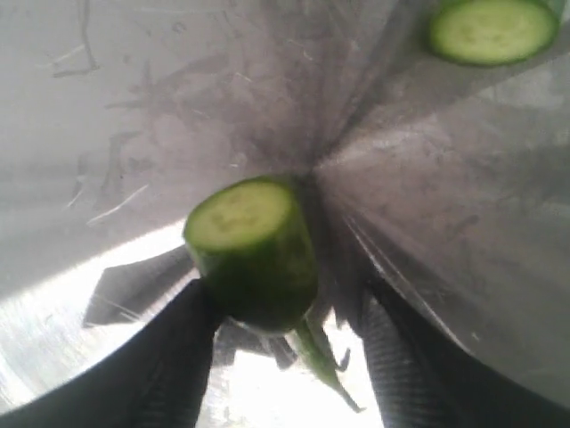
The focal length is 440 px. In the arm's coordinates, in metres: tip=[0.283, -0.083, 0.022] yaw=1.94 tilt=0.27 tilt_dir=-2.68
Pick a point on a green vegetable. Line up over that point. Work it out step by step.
Green vegetable: pixel (254, 258)
Spot straight below the gripper: (289, 311)
Gap right in the image: about -0.008 m
Gap up in the image: about 0.019 m
Image right, in the arm's axes = (cos(yaw), sin(yaw)) = (cos(1.94), sin(1.94)) = (-0.361, 0.933)
Image up, in the arm's axes = (-sin(yaw), cos(yaw)) = (-0.933, -0.361)
Move = gap right * image right + gap up * image up = -0.008 * (-0.361, 0.933) + 0.019 * (-0.933, -0.361) = (-0.015, -0.014) m
Target = tip + move = (0.283, -0.083) + (-0.015, -0.014) = (0.268, -0.097) m
Length of the move = sqrt((-0.015)^2 + (-0.014)^2) = 0.021 m
Lined up to begin with (within 0.02 m)? 0.021 >= 0.02, so no
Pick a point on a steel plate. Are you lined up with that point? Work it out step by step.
Steel plate: pixel (133, 107)
Spot straight below the gripper: (289, 311)
Gap right in the image: about -0.043 m
Gap up in the image: about 0.055 m
Image right, in the arm's axes = (cos(yaw), sin(yaw)) = (cos(1.94), sin(1.94)) = (-0.361, 0.933)
Image up, in the arm's axes = (-sin(yaw), cos(yaw)) = (-0.933, -0.361)
Move = gap right * image right + gap up * image up = -0.043 * (-0.361, 0.933) + 0.055 * (-0.933, -0.361) = (-0.036, -0.060) m
Target = tip + move = (0.283, -0.083) + (-0.036, -0.060) = (0.247, -0.143) m
Length of the move = sqrt((-0.036)^2 + (-0.060)^2) = 0.070 m
Lined up (within 0.02 m)? 0.070 >= 0.02, so no
